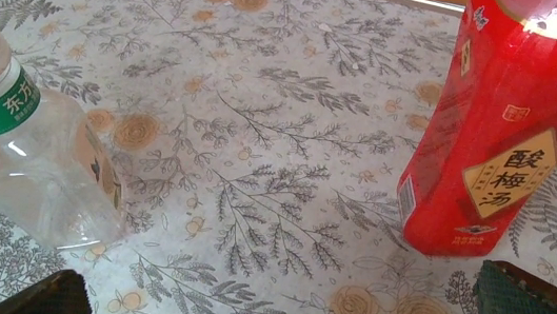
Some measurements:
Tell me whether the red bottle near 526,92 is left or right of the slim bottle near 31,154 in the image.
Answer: Right
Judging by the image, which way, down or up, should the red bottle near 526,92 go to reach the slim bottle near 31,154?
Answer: Down
